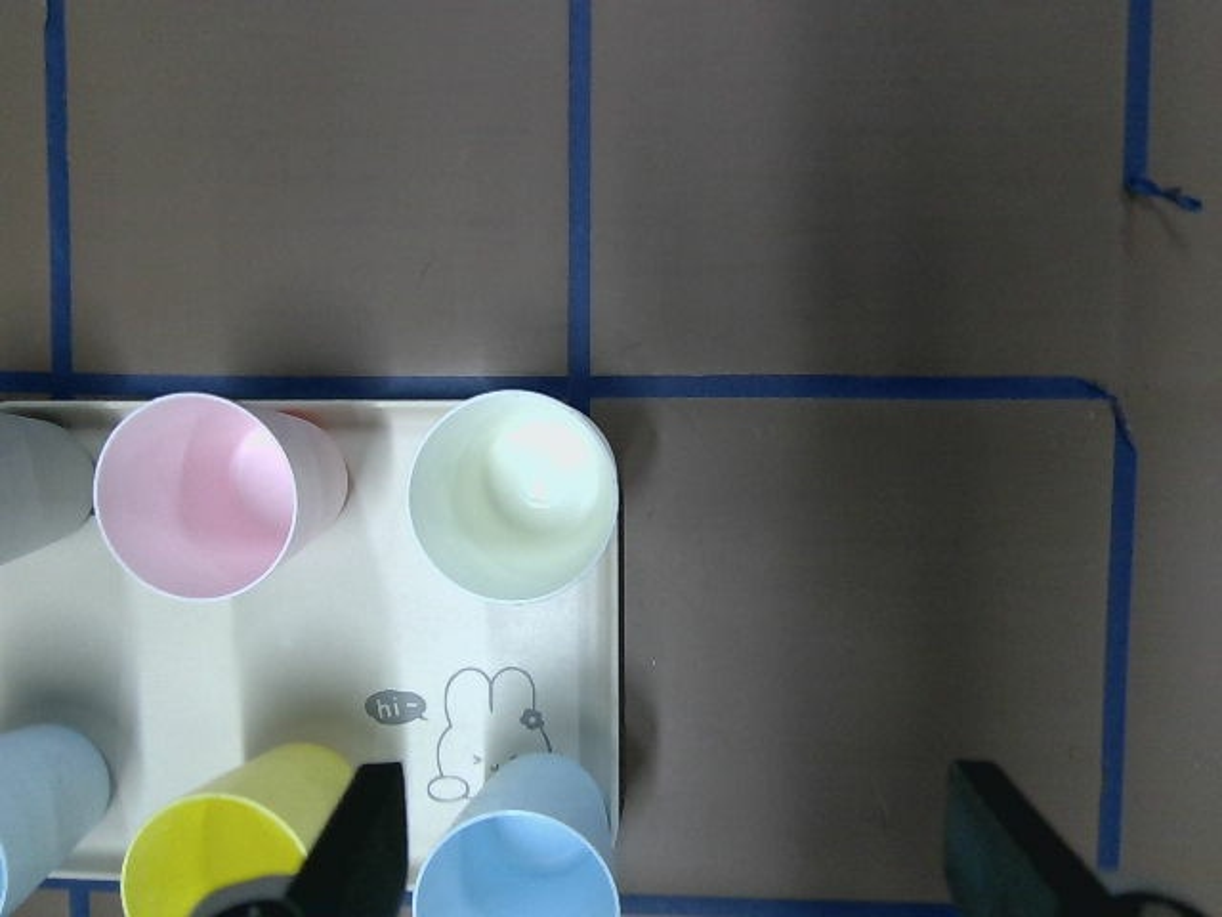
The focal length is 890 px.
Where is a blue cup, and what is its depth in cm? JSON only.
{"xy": [516, 860], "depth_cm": 40.7}
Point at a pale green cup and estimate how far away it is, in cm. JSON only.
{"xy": [512, 493], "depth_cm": 40.1}
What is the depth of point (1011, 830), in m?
0.122
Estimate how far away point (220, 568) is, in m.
0.353
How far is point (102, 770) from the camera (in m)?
0.411
